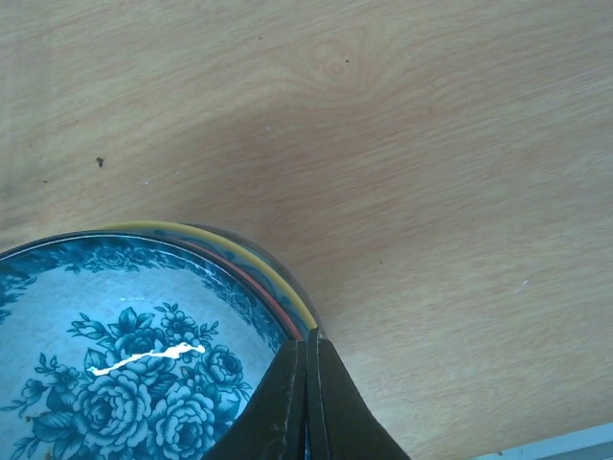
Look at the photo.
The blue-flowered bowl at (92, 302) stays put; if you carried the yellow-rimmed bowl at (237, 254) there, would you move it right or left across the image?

Left.

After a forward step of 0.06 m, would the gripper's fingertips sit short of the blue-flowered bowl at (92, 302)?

Nope.

